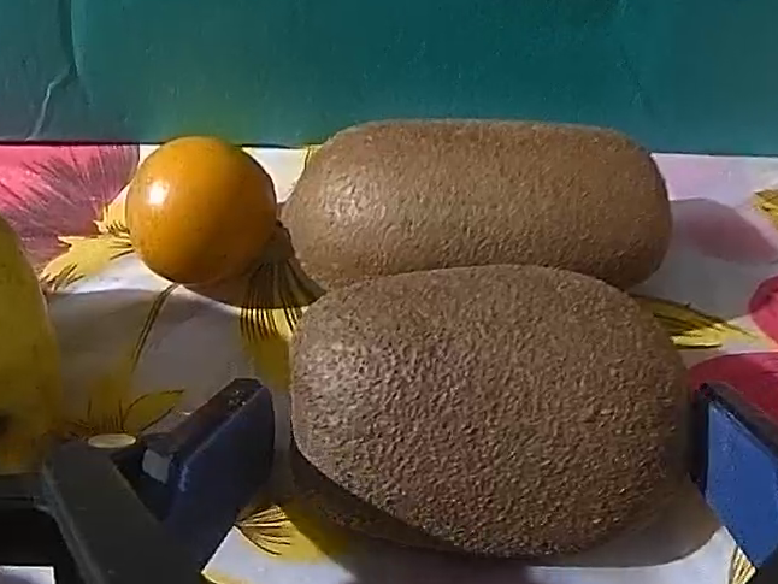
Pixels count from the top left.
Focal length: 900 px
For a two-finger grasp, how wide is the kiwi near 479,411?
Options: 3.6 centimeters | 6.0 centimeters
6.0 centimeters
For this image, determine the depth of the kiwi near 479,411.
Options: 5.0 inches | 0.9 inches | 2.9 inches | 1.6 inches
5.0 inches
